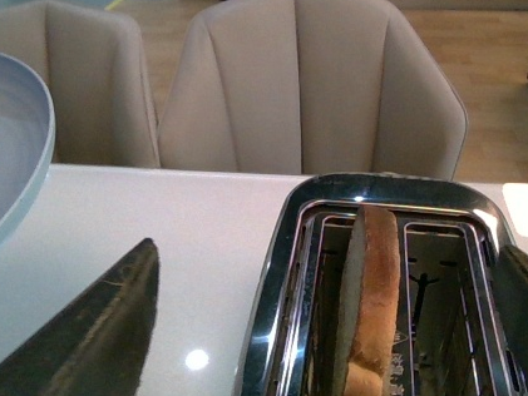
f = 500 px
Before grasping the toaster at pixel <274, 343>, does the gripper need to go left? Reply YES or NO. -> YES
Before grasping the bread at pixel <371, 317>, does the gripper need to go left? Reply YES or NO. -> NO
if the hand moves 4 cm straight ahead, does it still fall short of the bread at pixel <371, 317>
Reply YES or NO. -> YES
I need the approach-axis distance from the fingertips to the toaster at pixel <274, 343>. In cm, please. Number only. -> 9.4
